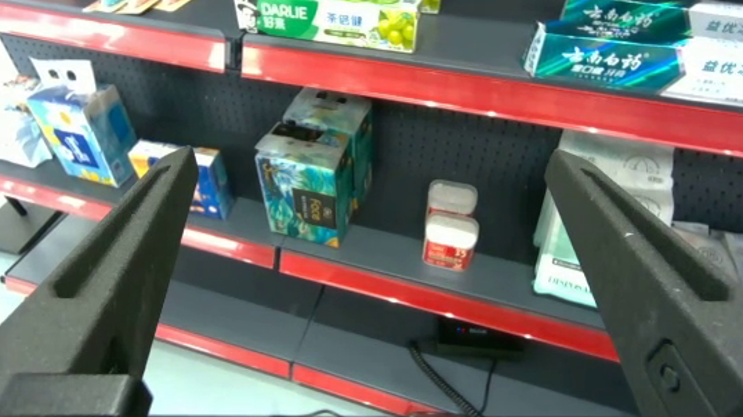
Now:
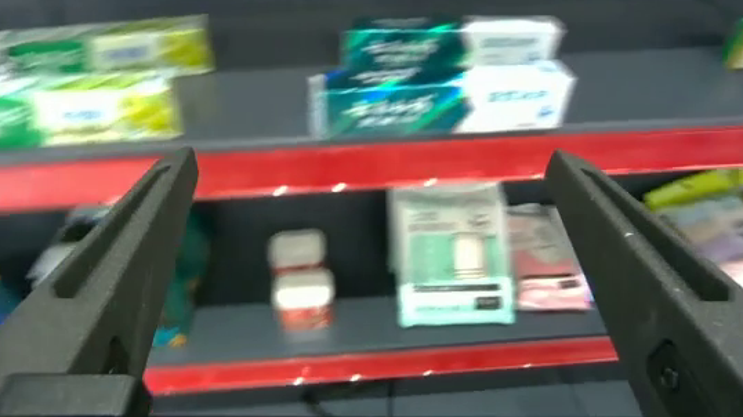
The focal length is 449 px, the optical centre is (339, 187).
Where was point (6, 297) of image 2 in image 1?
[220, 170]
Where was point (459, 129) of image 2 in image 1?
[668, 92]
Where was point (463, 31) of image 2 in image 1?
[687, 9]
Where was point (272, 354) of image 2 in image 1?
[410, 277]
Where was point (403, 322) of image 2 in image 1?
[536, 288]
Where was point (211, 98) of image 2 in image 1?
[440, 32]
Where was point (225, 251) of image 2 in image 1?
[384, 187]
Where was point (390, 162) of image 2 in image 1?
[593, 109]
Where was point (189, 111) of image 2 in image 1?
[422, 37]
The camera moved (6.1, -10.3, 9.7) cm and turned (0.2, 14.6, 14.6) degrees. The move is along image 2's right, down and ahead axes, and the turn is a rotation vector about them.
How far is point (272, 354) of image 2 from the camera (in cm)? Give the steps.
In image 1: (410, 277)
Lens distortion: small
With the camera's turn undone = (410, 277) rotated by (-0.2, -14.6, -14.6) degrees = (316, 271)
Shift in y = 271 − 354 = -83 px
Pixels from centre = 271 − 187 = 84 px
Depth = (focal length × move down − pixels from centre × move ahead) ÷ shift = (449 × (-10.3) − 84 × 9.7) ÷ (-83) = (-4624.7 − 814.8) ÷ (-83) = -5439.5 ÷ (-83) = 65.5 cm
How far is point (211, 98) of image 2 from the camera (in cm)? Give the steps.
In image 1: (440, 32)
Lens distortion: small
With the camera's turn undone = (440, 32) rotated by (-0.2, -14.6, -14.6) degrees = (284, 30)
Shift in x = 284 − 211 = 73 px
Pixels from centre = 284 − 339 = -55 px
Depth = (focal length × move right − pixels from centre × move ahead) ÷ shift = (449 × 6.1 − (-55) × 9.7) ÷ 73 = (2738.9 − (-533.5)) ÷ 73 = 3272.4 ÷ 73 = 44.8 cm
